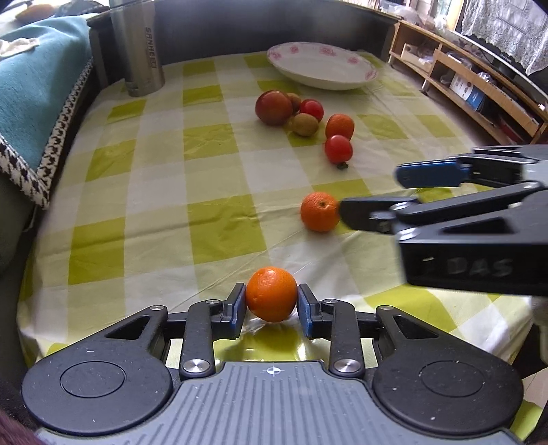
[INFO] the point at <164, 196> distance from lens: 211 millimeters.
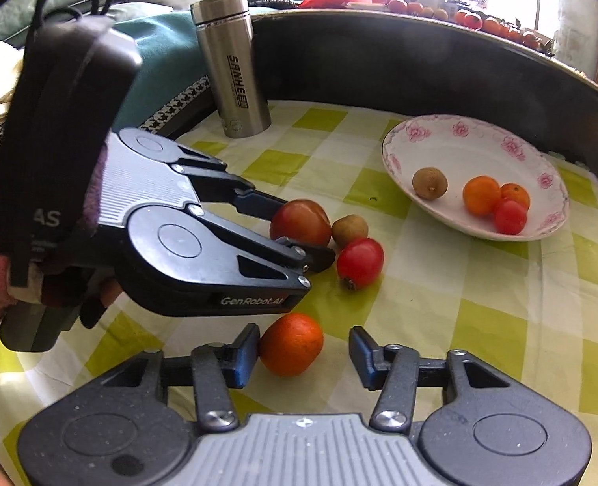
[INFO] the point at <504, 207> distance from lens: 179 millimeters.
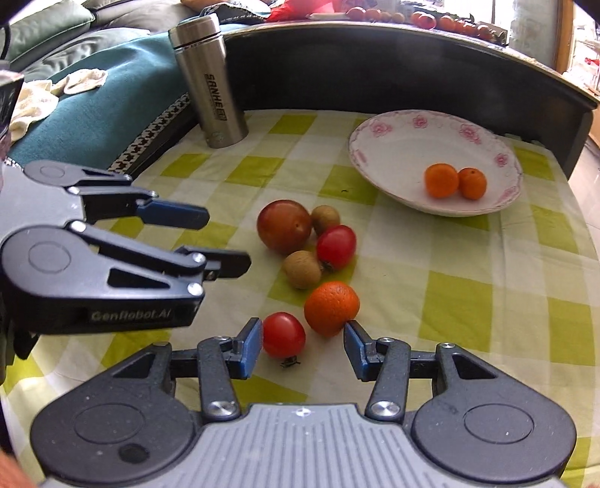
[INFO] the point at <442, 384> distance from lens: 68 millimeters.
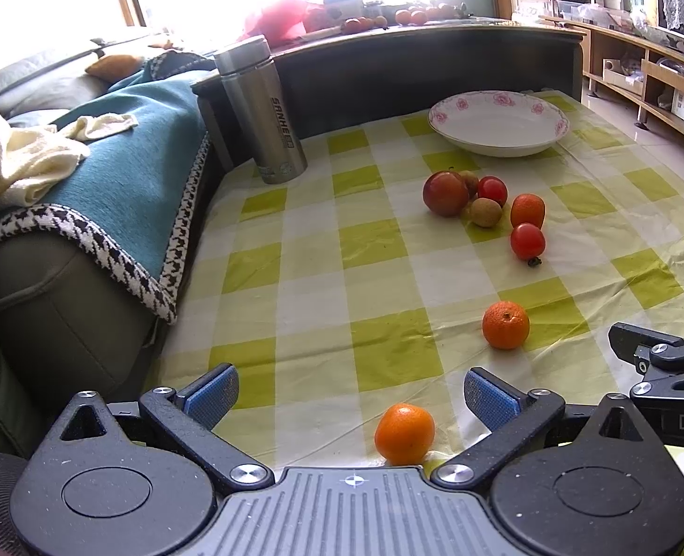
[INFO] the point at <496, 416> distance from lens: 104 millimeters.
